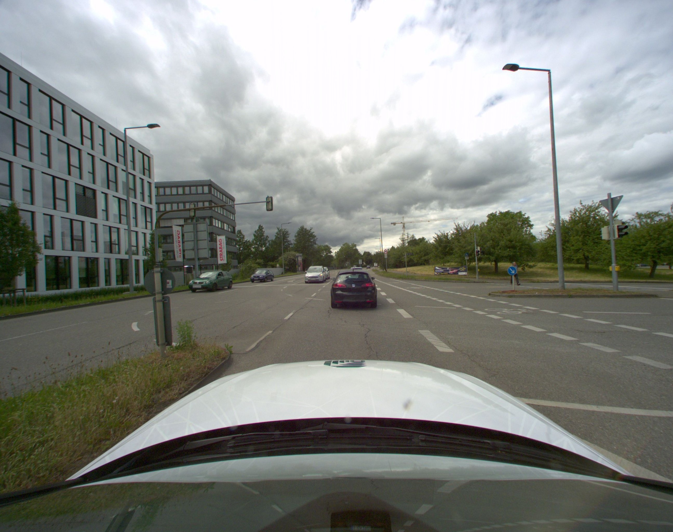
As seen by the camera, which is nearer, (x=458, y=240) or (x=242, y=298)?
(x=242, y=298)

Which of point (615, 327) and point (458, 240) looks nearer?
point (615, 327)

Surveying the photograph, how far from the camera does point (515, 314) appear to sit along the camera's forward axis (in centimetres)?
746

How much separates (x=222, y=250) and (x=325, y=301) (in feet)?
102

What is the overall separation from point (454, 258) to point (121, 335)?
29944mm

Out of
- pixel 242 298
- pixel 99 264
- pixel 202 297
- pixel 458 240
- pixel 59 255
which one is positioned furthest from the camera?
pixel 458 240

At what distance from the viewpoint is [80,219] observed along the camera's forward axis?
963 inches

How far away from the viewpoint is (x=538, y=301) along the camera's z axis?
31.8 ft

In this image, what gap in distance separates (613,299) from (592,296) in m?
0.75

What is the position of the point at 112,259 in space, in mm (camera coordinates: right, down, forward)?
(-25203, -547, 27776)

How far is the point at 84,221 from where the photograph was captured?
24.8 meters

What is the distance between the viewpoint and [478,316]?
24.3 feet

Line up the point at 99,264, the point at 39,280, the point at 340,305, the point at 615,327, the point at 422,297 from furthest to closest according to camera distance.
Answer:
the point at 99,264 → the point at 39,280 → the point at 422,297 → the point at 340,305 → the point at 615,327

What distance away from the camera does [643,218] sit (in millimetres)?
23014

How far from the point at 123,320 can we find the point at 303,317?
239 inches

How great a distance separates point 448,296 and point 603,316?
567 centimetres

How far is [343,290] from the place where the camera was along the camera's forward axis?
8.69 meters

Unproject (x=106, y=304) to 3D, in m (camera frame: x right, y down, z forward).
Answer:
(-11.39, 1.93, 12.21)

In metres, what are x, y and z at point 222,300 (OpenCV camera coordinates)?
(-6.19, 1.85, 13.14)

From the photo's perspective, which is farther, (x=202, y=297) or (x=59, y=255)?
(x=59, y=255)

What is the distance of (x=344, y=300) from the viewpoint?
28.0 feet

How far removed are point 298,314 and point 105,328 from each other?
216 inches

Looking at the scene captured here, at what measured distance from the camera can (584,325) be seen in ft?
19.8
